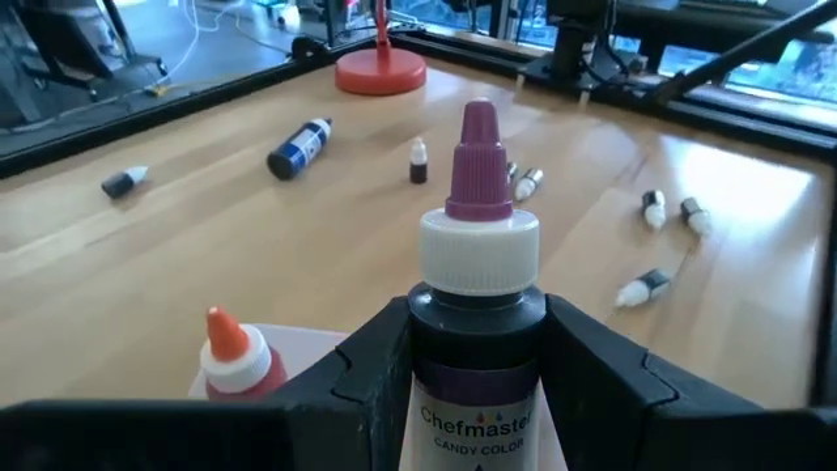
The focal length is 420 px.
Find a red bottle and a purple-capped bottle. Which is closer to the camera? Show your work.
Red bottle: at (242, 365), depth ≈ 18.1 cm
Purple-capped bottle: at (478, 302), depth ≈ 9.2 cm
Depths: 9.2 < 18.1
Answer: purple-capped bottle
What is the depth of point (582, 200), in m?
0.44
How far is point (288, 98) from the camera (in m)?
0.64
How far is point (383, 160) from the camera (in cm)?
49.9
